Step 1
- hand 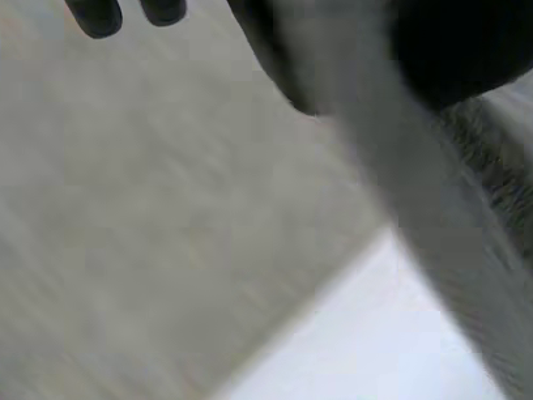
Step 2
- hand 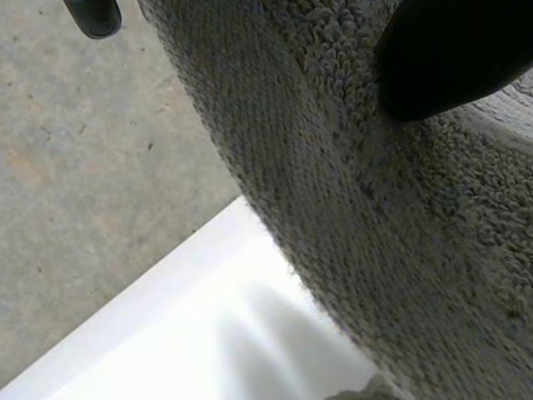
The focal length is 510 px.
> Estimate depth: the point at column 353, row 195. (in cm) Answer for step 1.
64.6 centimeters
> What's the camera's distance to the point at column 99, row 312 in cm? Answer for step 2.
52.9 centimeters
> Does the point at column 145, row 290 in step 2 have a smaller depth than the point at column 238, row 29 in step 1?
Yes
